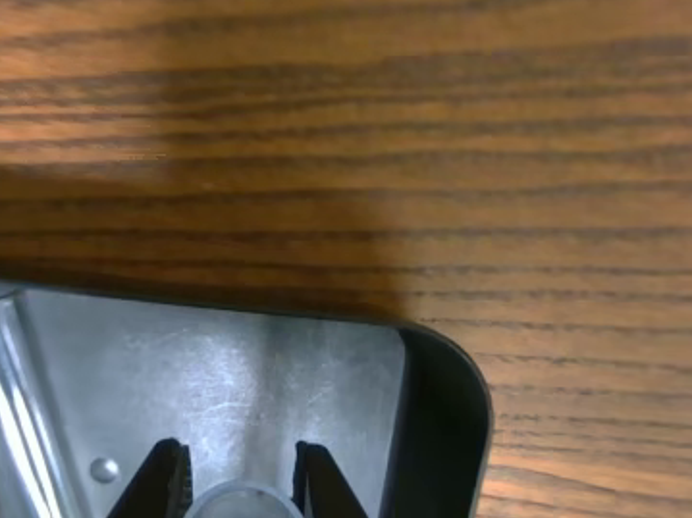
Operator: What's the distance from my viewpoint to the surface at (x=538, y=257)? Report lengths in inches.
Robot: 7.0 inches
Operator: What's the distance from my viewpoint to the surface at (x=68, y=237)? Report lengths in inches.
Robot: 6.5 inches
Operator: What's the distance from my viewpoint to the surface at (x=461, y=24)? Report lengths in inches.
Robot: 6.6 inches
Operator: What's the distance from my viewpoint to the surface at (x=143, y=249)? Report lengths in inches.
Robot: 6.6 inches
